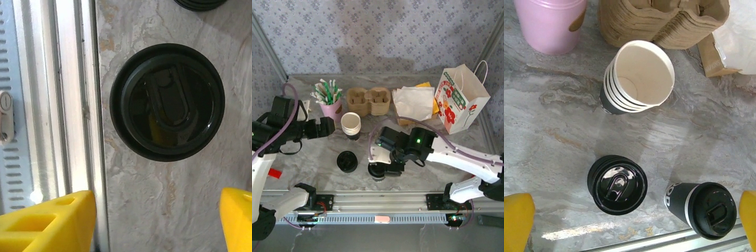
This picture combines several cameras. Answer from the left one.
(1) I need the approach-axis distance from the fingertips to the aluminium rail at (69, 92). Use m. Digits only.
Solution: 0.193
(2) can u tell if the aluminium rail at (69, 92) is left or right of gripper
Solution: left
